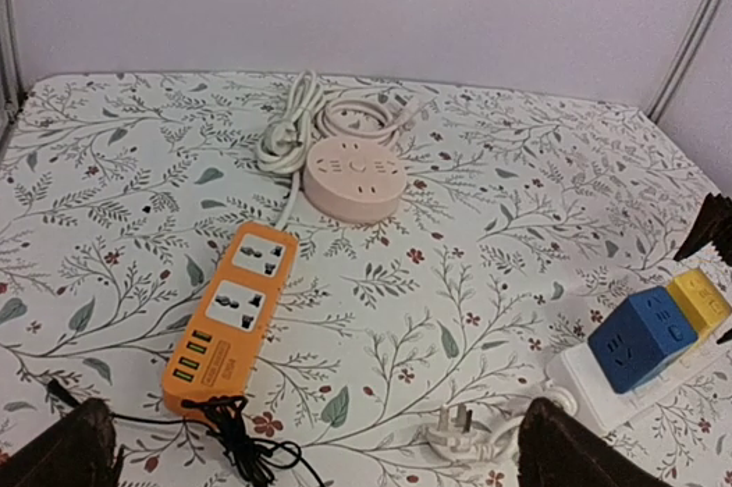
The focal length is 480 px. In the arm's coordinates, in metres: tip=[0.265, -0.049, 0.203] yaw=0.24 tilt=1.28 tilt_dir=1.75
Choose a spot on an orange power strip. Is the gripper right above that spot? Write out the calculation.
Orange power strip: at (210, 363)
Going straight down, the gripper lands: below the image
Offset right in the image ≈ -0.033 m
Offset up in the image ≈ 0.101 m
Image right, in the arm's axes = (cos(yaw), sin(yaw)) = (cos(0.24), sin(0.24)) = (0.971, 0.238)
Image up, in the arm's axes = (-sin(yaw), cos(yaw)) = (-0.238, 0.971)
Move = offset right * image right + offset up * image up = -0.033 * (0.971, 0.238) + 0.101 * (-0.238, 0.971) = (-0.056, 0.090) m
Goal = tip + move = (0.265, -0.049) + (-0.056, 0.090) = (0.209, 0.041) m
Distance to move = sqrt((-0.056)^2 + 0.090^2) = 0.106 m
Lined up (within 0.02 m)? 0.106 >= 0.02, so no
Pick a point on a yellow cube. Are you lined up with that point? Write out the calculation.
Yellow cube: at (696, 294)
Going straight down, the gripper lands: below the image
Offset right in the image ≈ 0.361 m
Offset up in the image ≈ 0.142 m
Image right, in the arm's axes = (cos(yaw), sin(yaw)) = (cos(0.24), sin(0.24)) = (0.971, 0.238)
Image up, in the arm's axes = (-sin(yaw), cos(yaw)) = (-0.238, 0.971)
Move = offset right * image right + offset up * image up = 0.361 * (0.971, 0.238) + 0.142 * (-0.238, 0.971) = (0.317, 0.224) m
Goal = tip + move = (0.265, -0.049) + (0.317, 0.224) = (0.582, 0.175) m
Distance to move = sqrt(0.317^2 + 0.224^2) = 0.388 m
Lined up (within 0.02 m)? 0.388 >= 0.02, so no
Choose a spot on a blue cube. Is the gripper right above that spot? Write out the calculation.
Blue cube: at (643, 336)
Going straight down, the gripper lands: below the image
Offset right in the image ≈ 0.271 m
Offset up in the image ≈ 0.107 m
Image right, in the arm's axes = (cos(yaw), sin(yaw)) = (cos(0.24), sin(0.24)) = (0.971, 0.238)
Image up, in the arm's axes = (-sin(yaw), cos(yaw)) = (-0.238, 0.971)
Move = offset right * image right + offset up * image up = 0.271 * (0.971, 0.238) + 0.107 * (-0.238, 0.971) = (0.238, 0.168) m
Goal = tip + move = (0.265, -0.049) + (0.238, 0.168) = (0.503, 0.119) m
Distance to move = sqrt(0.238^2 + 0.168^2) = 0.291 m
Lined up (within 0.02 m)? 0.291 >= 0.02, so no
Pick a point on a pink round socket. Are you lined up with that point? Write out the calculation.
Pink round socket: at (355, 181)
Going straight down, the gripper lands: below the image
Offset right in the image ≈ 0.070 m
Offset up in the image ≈ 0.299 m
Image right, in the arm's axes = (cos(yaw), sin(yaw)) = (cos(0.24), sin(0.24)) = (0.971, 0.238)
Image up, in the arm's axes = (-sin(yaw), cos(yaw)) = (-0.238, 0.971)
Move = offset right * image right + offset up * image up = 0.070 * (0.971, 0.238) + 0.299 * (-0.238, 0.971) = (-0.003, 0.307) m
Goal = tip + move = (0.265, -0.049) + (-0.003, 0.307) = (0.262, 0.258) m
Distance to move = sqrt((-0.003)^2 + 0.307^2) = 0.307 m
Lined up (within 0.02 m)? 0.307 >= 0.02, so no
